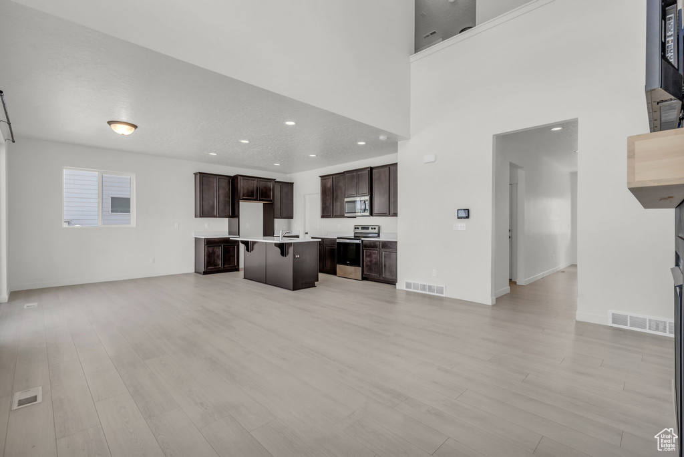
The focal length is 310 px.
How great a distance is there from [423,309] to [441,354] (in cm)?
147

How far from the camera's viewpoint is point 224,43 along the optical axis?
320 centimetres

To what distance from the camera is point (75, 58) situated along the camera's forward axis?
9.58 feet

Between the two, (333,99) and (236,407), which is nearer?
(236,407)

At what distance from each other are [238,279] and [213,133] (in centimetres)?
302

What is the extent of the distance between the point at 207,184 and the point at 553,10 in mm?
7160

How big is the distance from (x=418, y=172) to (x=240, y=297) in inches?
141

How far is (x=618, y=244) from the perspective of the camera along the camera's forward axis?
348 cm

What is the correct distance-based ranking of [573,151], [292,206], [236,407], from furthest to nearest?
[292,206] → [573,151] → [236,407]

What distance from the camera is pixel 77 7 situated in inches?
96.5

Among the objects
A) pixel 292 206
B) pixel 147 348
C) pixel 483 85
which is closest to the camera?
pixel 147 348

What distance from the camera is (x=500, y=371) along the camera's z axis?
2467 mm

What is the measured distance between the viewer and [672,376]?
236 cm

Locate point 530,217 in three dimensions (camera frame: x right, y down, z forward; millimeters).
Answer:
(3856, -226, 6406)

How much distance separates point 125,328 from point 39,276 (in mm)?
3751

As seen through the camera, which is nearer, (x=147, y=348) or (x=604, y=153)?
(x=147, y=348)

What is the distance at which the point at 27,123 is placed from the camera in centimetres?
471

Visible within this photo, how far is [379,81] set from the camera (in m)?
4.89

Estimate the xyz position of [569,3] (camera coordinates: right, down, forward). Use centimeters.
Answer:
(276, -273, 379)

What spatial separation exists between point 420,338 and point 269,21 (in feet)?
12.6

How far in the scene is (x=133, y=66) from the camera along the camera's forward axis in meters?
3.06

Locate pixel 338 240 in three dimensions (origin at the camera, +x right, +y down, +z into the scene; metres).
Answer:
(-0.08, 0.28, 7.18)

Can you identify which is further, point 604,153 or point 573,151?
point 573,151
